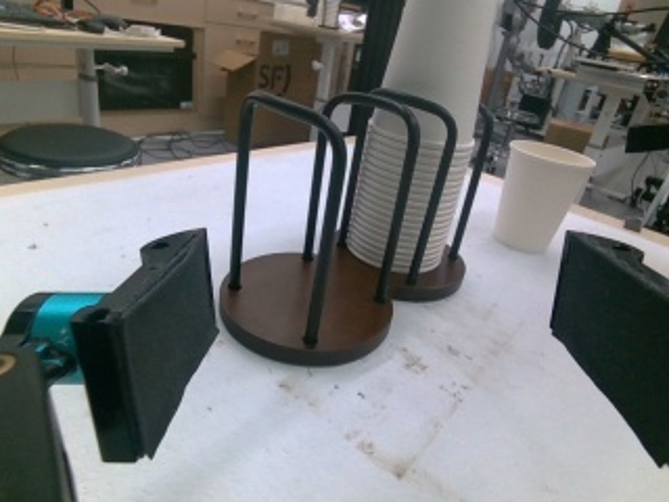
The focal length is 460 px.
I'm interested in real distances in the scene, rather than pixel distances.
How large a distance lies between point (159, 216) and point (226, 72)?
2.753 m

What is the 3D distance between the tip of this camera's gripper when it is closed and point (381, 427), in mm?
128

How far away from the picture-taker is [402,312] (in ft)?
1.006

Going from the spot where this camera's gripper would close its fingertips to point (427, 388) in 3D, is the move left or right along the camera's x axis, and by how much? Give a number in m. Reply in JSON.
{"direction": "right", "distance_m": 0.039}

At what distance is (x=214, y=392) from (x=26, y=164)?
1.029 m

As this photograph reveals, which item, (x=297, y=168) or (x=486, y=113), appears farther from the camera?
(x=297, y=168)

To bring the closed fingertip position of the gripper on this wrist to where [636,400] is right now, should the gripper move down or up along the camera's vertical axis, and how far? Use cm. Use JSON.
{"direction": "down", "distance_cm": 1.8}

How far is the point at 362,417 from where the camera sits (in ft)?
0.722

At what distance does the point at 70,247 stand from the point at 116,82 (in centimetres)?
256.0

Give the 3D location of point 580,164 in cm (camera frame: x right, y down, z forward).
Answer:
(23.6, -8.3, 43.0)

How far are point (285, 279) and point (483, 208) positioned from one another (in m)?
0.316

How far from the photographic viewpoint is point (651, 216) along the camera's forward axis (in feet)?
5.555

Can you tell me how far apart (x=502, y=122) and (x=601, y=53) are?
2.017m

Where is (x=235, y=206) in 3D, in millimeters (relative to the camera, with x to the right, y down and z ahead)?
(-55, -25, 254)

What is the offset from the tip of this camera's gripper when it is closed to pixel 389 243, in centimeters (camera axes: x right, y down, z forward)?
(2.2, -1.2, 16.0)

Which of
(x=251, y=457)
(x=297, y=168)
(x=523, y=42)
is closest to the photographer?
(x=251, y=457)

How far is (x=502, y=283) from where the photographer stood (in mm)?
367

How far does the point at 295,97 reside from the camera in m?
2.734

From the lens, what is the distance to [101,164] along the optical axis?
1063 mm

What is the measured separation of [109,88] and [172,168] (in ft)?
7.822

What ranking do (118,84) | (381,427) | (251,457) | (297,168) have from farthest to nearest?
1. (118,84)
2. (297,168)
3. (381,427)
4. (251,457)

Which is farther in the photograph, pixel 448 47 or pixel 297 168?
pixel 297 168

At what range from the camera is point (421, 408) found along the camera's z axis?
230 millimetres

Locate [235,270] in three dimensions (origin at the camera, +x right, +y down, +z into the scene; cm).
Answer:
(-5.9, 1.2, 27.4)

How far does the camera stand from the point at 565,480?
204mm

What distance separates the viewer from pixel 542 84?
12.945ft

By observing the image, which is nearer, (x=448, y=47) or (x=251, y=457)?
(x=251, y=457)
